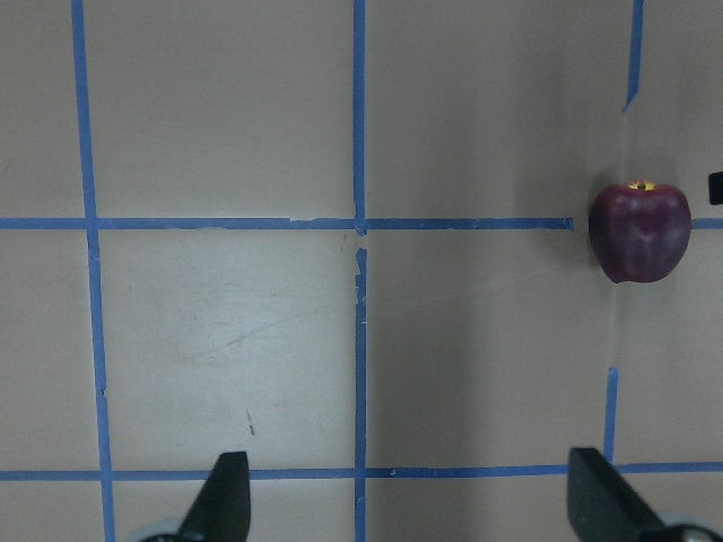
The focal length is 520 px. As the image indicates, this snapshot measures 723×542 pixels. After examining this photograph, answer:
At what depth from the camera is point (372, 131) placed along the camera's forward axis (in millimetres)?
461

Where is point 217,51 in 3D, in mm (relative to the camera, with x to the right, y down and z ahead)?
(-126, -190, 448)

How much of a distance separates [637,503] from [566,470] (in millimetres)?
440

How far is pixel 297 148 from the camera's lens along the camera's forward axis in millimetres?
461

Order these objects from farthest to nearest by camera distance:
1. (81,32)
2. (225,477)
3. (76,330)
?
(76,330), (81,32), (225,477)

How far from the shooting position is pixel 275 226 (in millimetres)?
469

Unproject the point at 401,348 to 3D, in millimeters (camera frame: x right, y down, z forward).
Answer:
(35, 70, 487)

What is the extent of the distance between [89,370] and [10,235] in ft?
0.455

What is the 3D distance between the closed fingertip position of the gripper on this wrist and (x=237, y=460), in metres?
0.051

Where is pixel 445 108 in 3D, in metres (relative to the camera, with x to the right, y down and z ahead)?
(0.071, -0.144, 0.461)

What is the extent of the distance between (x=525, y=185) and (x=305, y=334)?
0.792 ft

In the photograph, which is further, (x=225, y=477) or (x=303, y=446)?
(x=303, y=446)

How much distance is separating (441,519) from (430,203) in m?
0.306

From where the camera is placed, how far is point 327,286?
18.81 inches

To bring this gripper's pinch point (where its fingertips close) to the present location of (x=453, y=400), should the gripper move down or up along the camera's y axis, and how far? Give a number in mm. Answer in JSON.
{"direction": "down", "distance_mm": 63}

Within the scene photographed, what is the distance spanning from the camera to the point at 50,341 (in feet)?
1.563

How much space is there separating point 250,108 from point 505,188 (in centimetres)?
23.6

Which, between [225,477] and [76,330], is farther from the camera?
[76,330]

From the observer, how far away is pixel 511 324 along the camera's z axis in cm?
48.8

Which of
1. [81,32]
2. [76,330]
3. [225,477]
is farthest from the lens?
[76,330]

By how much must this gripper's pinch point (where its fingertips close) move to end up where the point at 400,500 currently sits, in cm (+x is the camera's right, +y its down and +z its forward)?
(2.2, 16.3, 34.7)

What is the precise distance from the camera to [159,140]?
456 mm

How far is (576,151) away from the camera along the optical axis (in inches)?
18.45

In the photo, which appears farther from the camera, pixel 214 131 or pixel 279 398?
pixel 279 398

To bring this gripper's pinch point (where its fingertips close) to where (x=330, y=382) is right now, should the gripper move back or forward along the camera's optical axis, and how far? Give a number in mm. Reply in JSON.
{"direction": "forward", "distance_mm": 329}

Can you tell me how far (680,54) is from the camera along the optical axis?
46.0 centimetres

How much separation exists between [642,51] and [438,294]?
278 mm
